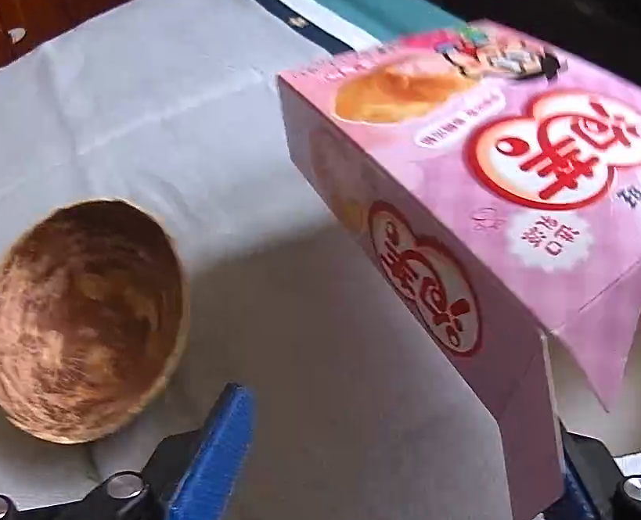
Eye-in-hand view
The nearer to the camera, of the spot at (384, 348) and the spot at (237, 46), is the spot at (384, 348).
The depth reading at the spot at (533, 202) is 0.116 metres.
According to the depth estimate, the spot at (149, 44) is 0.355 metres from the camera.
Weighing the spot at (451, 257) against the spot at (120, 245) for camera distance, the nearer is the spot at (451, 257).
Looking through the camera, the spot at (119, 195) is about 0.253 metres away.
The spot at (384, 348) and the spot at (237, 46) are 0.266 metres apart.
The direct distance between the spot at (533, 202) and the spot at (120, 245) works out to 0.169 metres.
